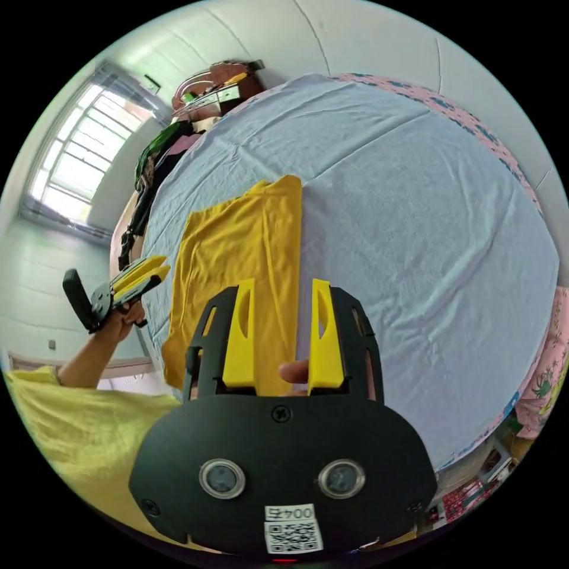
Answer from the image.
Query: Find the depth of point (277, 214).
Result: ~0.258 meters
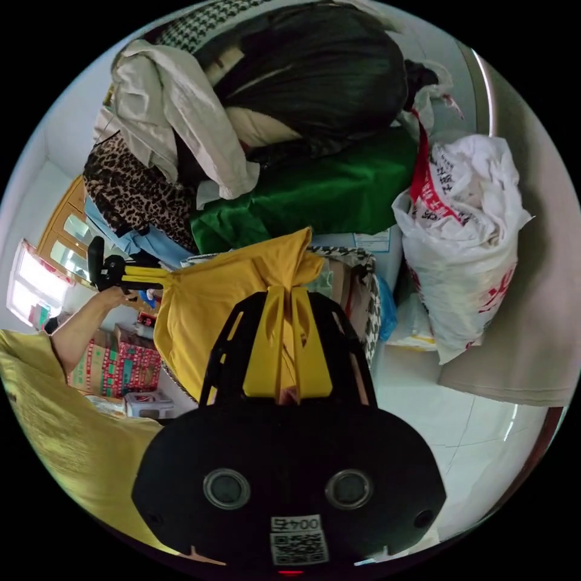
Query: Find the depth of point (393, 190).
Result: ~0.196 meters
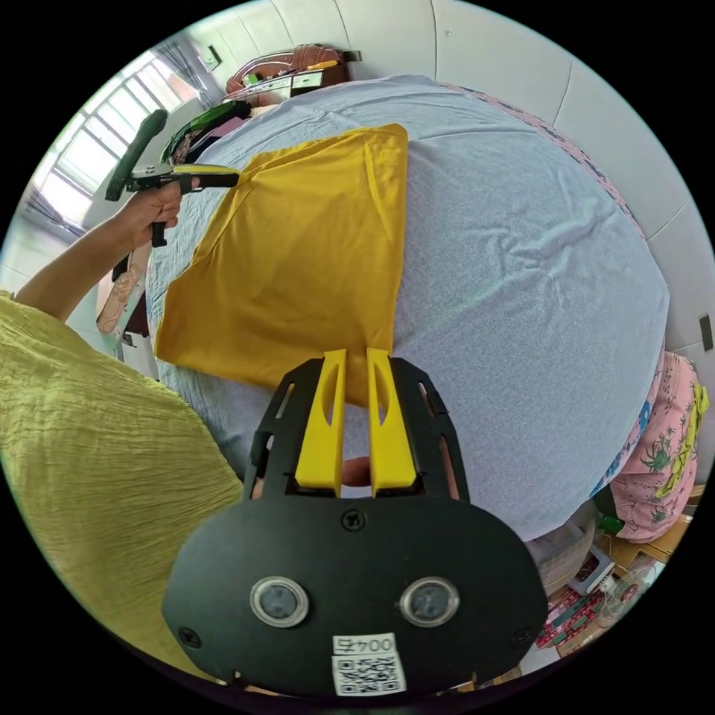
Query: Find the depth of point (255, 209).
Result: ~0.232 meters
